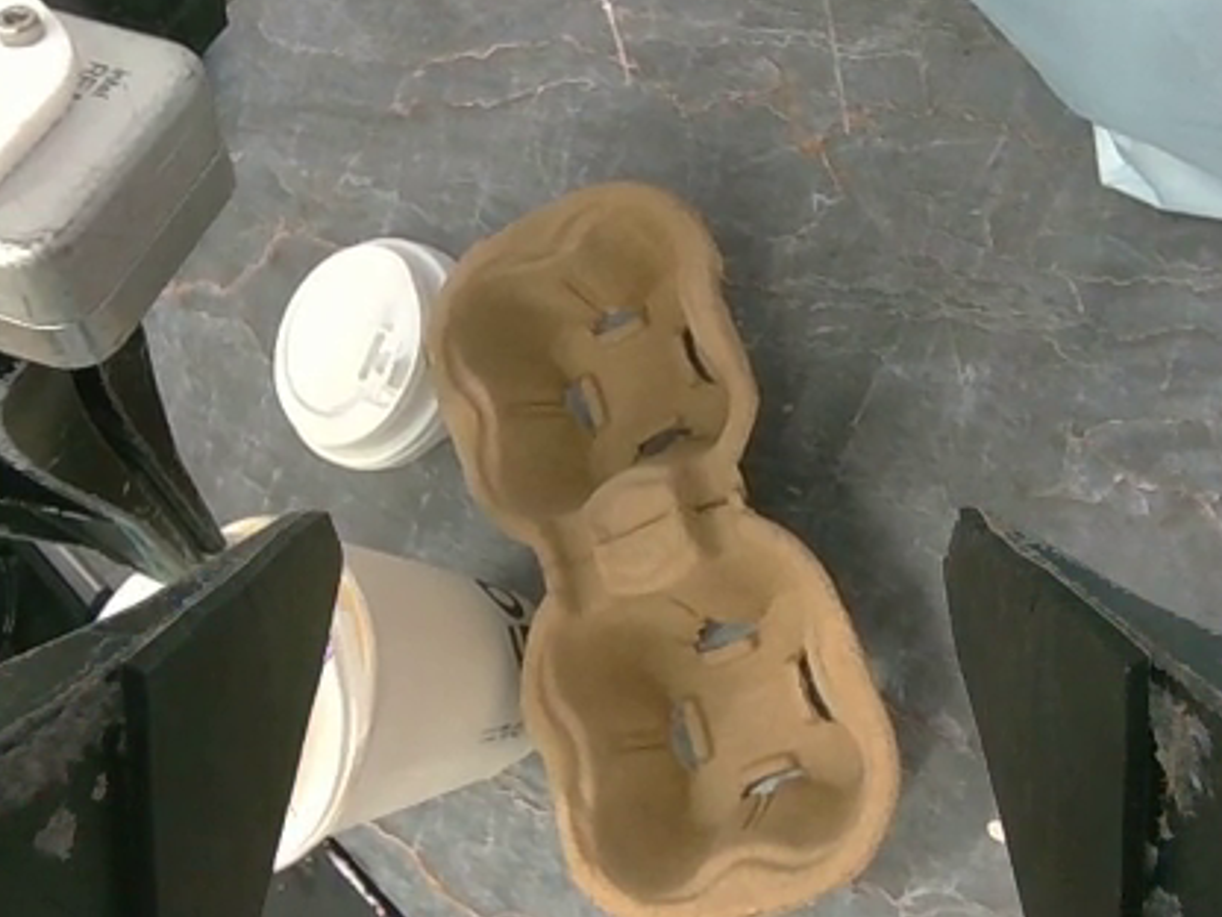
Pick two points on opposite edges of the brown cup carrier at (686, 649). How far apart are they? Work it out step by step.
True span ~ 21.0 cm
Edge pixels: (556, 204), (764, 915)
Span in pixels = sqrt((764 - 556)**2 + (915 - 204)**2) = 741 px
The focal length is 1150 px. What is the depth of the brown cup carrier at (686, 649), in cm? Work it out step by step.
Depth = focal length * true span / span in pixels = 1150 * 21.0 / 741 = 32.6 cm
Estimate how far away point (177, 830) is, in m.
0.10
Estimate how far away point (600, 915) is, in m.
0.36
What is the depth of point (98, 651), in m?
0.10
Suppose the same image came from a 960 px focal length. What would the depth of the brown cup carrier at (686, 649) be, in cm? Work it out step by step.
Depth = focal length * true span / span in pixels = 960 * 21.0 / 741 = 27.2 cm
